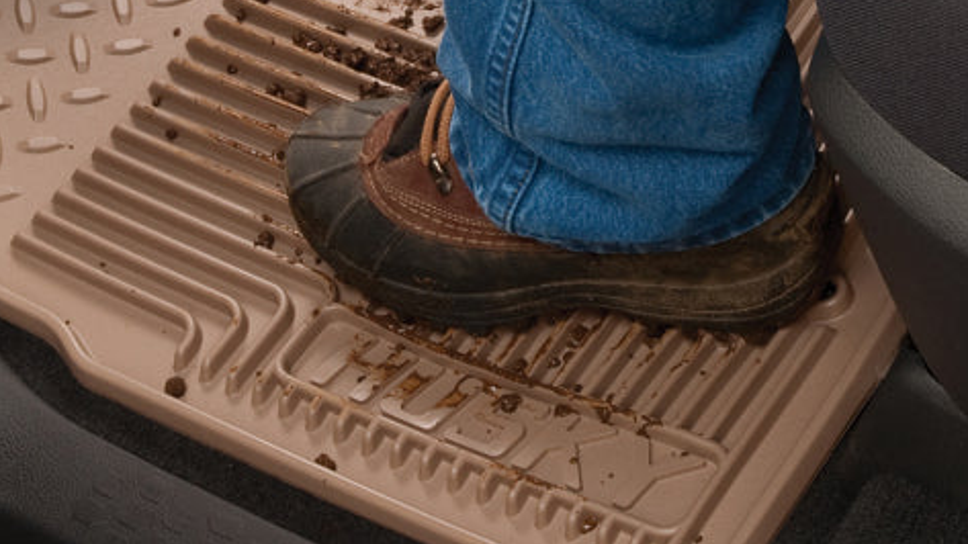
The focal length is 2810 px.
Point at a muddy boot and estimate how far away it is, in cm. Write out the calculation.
Position in the image: (506, 275)
Edge pixels: (289, 189), (821, 291)
Span in pixels = sqrt((821 - 289)**2 + (291 - 189)**2) = 542 px
Actual span ~ 29.0 cm
Distance = focal length * actual span / span in pixels = 2810 * 29.0 / 542 = 150.4 cm
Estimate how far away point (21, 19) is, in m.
1.702
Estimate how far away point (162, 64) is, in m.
1.682
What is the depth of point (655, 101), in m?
1.333
